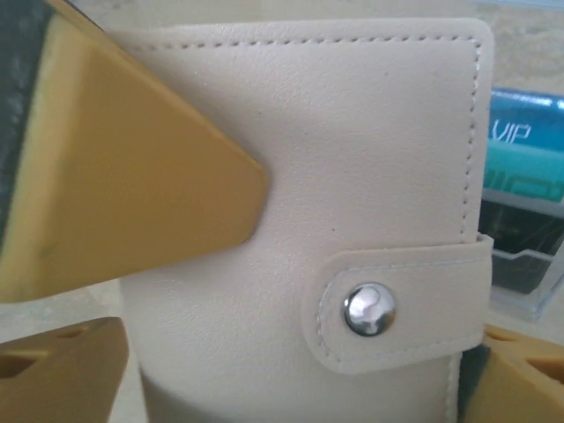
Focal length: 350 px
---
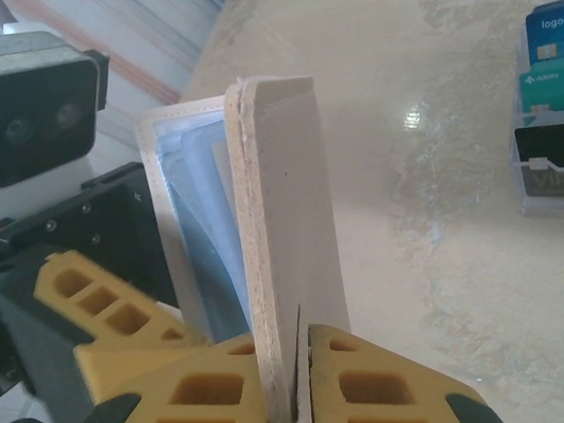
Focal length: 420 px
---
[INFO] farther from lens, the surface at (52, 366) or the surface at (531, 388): surface at (531, 388)
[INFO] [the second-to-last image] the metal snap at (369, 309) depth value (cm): 6.2
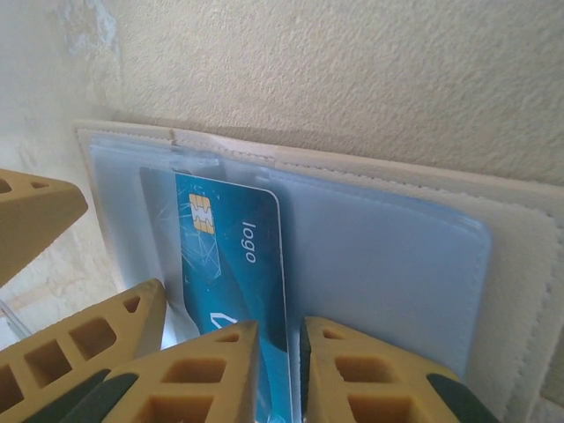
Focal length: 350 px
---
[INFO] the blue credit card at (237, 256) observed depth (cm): 9.4
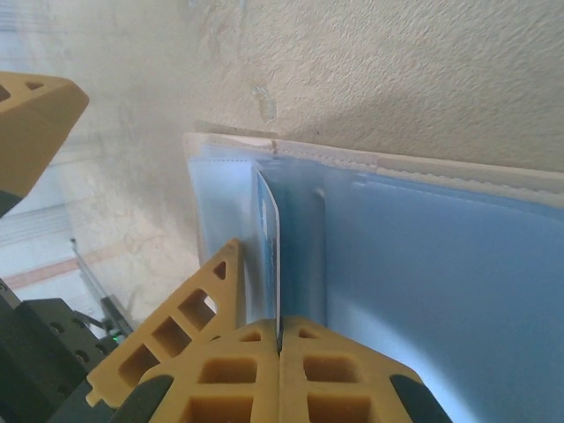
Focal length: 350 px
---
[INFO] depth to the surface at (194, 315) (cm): 11.6
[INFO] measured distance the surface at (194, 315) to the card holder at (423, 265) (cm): 7.4
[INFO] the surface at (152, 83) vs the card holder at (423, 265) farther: surface at (152, 83)
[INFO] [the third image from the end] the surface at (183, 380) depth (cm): 7.0
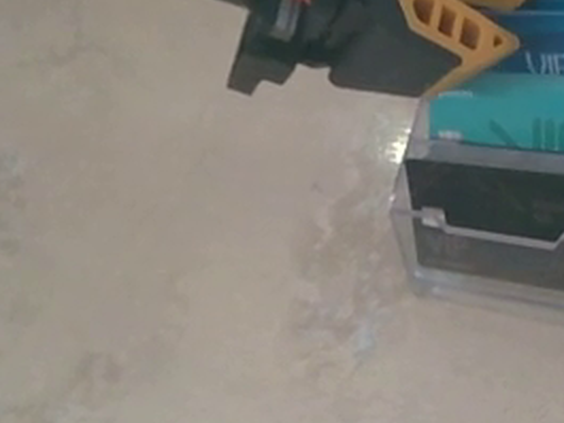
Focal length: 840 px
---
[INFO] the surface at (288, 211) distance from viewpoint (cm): 45.1
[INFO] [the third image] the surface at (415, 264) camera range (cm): 7.1
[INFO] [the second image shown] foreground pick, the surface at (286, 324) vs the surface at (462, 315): surface at (286, 324)
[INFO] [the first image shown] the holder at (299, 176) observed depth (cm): 6.4
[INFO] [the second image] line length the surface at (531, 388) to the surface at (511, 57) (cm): 25.9
